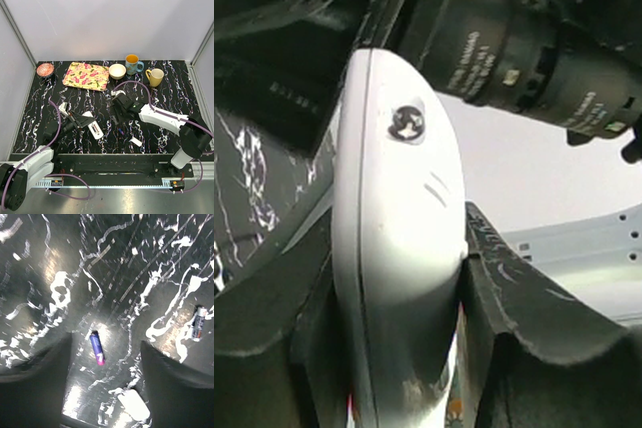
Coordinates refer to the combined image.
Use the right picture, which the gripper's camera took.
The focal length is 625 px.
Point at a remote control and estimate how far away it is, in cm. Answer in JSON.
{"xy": [397, 198], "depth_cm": 8.7}
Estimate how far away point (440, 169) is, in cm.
9.3
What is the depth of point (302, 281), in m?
0.091
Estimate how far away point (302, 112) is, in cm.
25.3
